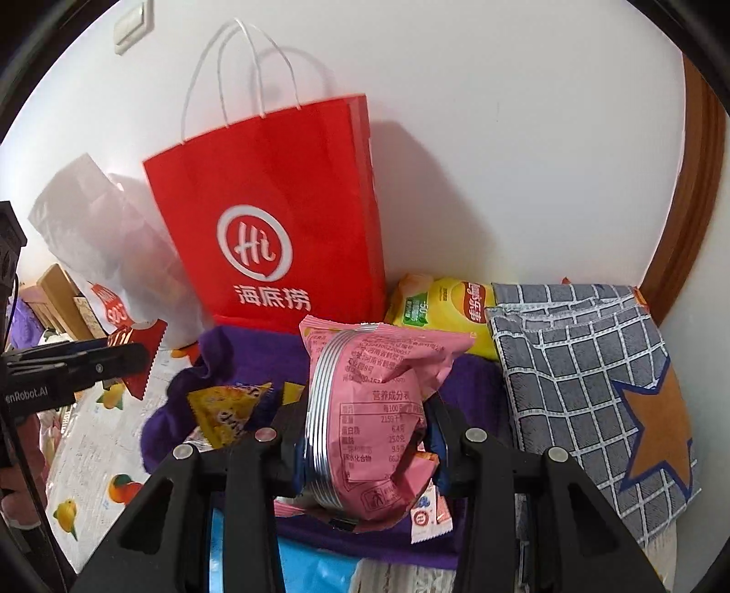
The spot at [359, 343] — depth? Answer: 9.8 cm.
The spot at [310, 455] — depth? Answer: 7.5 cm.
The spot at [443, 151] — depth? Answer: 26.3 cm.
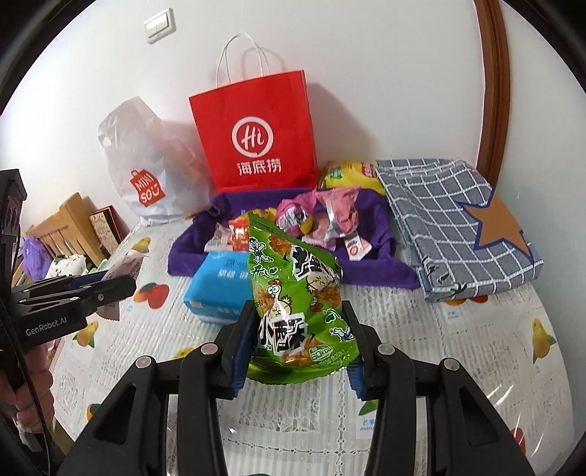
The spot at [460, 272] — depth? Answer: 23.7 cm.
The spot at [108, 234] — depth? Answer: 68.3 cm.
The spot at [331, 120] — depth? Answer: 44.8 cm.
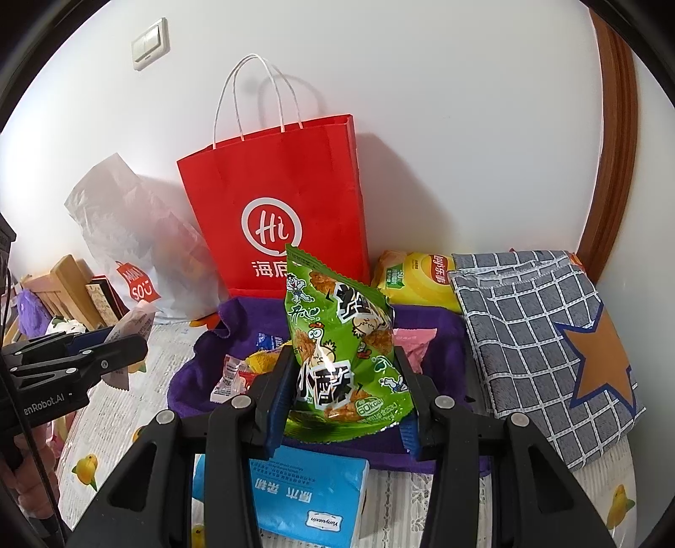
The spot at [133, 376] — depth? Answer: 31.9 cm.
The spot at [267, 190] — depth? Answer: 27.7 cm.
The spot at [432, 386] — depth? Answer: 8.7 cm.
